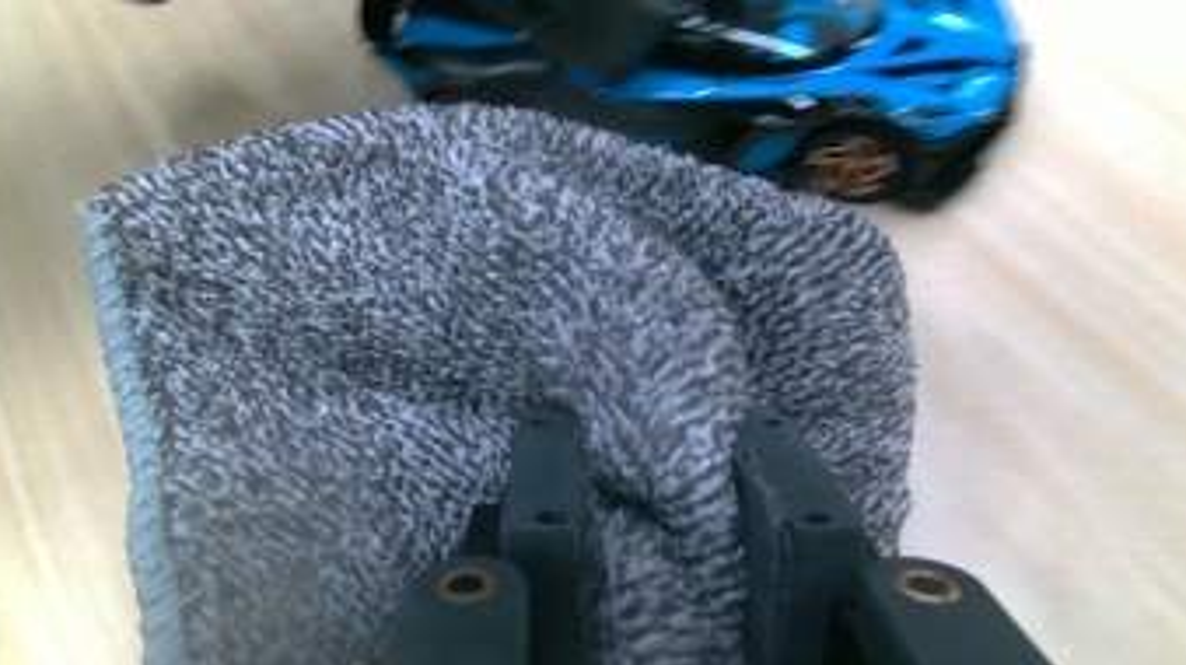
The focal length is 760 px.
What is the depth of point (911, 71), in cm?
16.1
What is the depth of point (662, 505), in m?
0.077
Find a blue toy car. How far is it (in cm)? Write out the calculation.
Location: (834, 96)
Endpoints: (428, 101), (1012, 101)
Apparent size = 1012 - 428 = 584 px
Real size: about 13.0 cm
Depth = focal length * real size / apparent size = 760 * 13.0 / 584 = 16.9 cm
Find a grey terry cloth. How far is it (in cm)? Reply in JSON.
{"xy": [390, 274], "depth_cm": 8.8}
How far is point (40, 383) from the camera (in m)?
0.190
